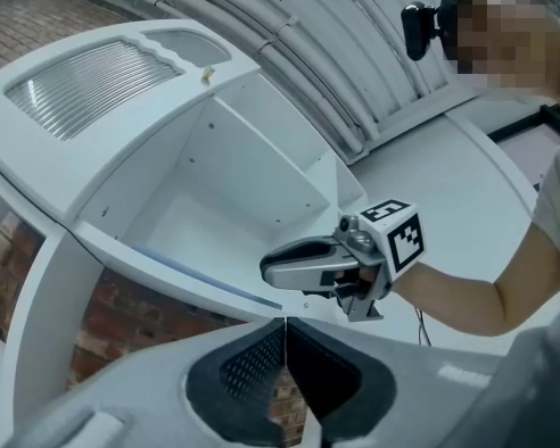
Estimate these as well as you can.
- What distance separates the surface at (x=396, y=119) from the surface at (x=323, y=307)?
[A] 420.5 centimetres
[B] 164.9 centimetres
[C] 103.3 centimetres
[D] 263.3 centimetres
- B
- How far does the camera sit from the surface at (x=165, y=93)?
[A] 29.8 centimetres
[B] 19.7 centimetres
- B
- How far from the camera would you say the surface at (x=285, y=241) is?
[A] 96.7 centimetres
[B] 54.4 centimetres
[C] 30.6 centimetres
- B
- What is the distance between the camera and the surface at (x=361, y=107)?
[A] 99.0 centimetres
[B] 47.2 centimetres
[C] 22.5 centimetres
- A
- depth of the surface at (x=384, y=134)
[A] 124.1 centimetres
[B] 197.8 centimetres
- A
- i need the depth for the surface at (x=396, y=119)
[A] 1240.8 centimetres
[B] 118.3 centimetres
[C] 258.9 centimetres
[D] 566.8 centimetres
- B
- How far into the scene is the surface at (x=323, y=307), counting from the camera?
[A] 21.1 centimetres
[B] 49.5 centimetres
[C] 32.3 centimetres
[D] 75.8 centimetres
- C
